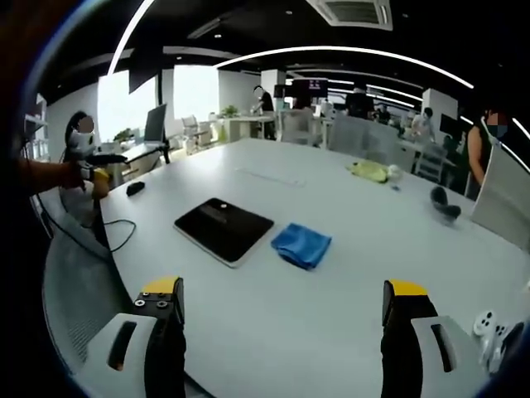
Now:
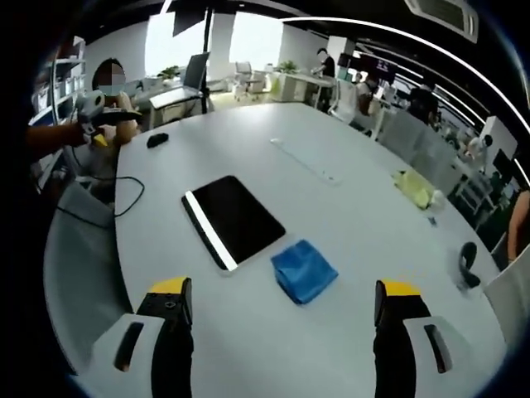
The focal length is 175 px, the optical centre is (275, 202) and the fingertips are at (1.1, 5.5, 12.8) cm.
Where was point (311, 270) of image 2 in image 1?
[307, 240]
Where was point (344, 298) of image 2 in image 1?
[345, 254]
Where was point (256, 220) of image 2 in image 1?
[246, 222]
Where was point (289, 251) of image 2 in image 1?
[283, 233]
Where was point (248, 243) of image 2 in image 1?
[246, 238]
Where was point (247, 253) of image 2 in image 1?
[247, 246]
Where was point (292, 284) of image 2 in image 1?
[296, 253]
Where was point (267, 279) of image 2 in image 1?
[271, 258]
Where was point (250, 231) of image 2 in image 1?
[244, 231]
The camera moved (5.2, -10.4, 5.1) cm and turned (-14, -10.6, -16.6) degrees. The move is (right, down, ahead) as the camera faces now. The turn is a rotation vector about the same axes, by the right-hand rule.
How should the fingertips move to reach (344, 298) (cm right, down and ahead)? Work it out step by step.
In image 1: (345, 254)
Lens distortion: too large to triangulate
Depth ~ 27.4 cm
Right of the camera ~ 13.0 cm
Down from the camera ~ 17.9 cm
Offset = (right, down, depth) - fingertips = (13.0, 17.9, 27.4) - (1.1, 5.5, 12.8) = (11.9, 12.4, 14.6) cm
Would the fingertips close on that exact spot? no
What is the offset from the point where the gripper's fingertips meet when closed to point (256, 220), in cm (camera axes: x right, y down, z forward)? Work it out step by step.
In image 1: (246, 222)
Lens distortion: small
Corrected for the turn = (246, 222) rotated by (14, 10.6, 16.6) degrees = (280, 175)
Parallax in y = 175 - 220 = -45 px
Pixels from centre = 175 - 202 = -27 px
Depth = (focal length * move down - pixels from centre * move ahead) / parallax = (175 * (-10.4) - (-27) * 5.1) / (-45) = (-1820 - (-137.7)) / (-45) = -1682.3 / (-45) = 37.4 cm
Right of the camera ~ -4.1 cm
Down from the camera ~ 4.0 cm
Offset = (right, down, depth) - fingertips = (-4.1, 4.0, 37.4) - (1.1, 5.5, 12.8) = (-5.2, -1.5, 24.6) cm
Would the fingertips close on that exact spot? no
